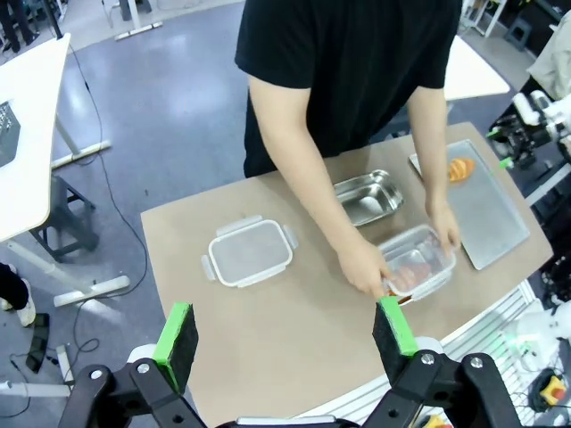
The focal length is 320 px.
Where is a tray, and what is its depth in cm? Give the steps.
Pixel: (369, 196)
Edges: (361, 175), (378, 219)
Span in pixels = √((378 − 361)² + (219 − 175)²) = 47 px
True span ≈ 12.6 cm
Depth = focal length × true span ÷ span in pixels = 320 × 12.6 ÷ 47 = 85.8 cm
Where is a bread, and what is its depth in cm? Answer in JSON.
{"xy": [460, 168], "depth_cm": 90.9}
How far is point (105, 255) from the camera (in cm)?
164.5
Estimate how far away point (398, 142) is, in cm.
99.1
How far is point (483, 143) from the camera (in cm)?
104.2
